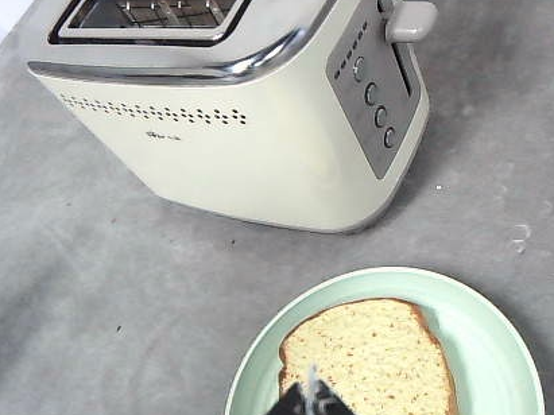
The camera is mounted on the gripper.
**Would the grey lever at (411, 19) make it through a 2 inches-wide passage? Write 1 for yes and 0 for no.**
1

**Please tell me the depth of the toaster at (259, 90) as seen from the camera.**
Roughly 13.2 inches.

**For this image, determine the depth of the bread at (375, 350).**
Roughly 15.4 inches.

